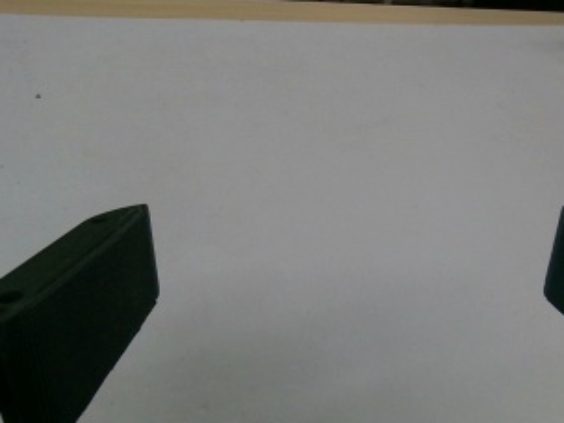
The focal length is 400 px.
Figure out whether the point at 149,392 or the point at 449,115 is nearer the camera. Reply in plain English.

The point at 149,392 is the nearer one.

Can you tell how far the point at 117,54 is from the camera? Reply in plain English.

Its depth is about 12 in.

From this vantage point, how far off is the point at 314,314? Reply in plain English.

Estimated at 7 in.

